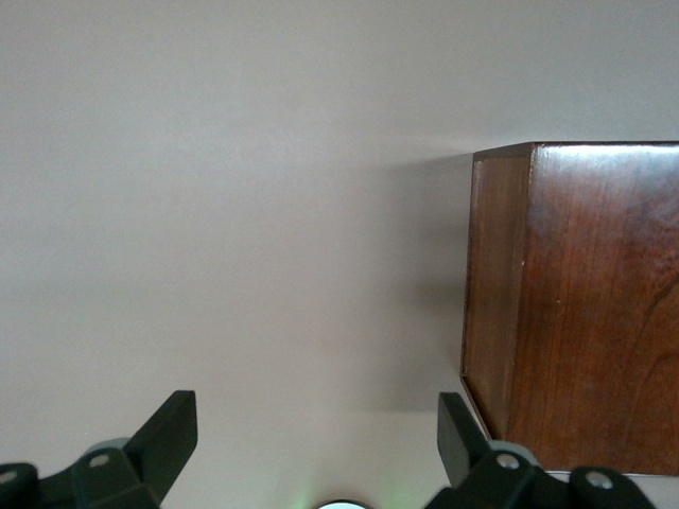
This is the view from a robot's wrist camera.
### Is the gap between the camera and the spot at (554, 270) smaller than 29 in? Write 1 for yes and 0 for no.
1

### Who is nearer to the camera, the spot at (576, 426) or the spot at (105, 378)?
The spot at (576, 426)

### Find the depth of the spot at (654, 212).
15 in

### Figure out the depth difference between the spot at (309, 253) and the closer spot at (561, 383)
8 in

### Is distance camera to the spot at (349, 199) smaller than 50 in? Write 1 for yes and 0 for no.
1

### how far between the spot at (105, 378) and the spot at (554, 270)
27 in

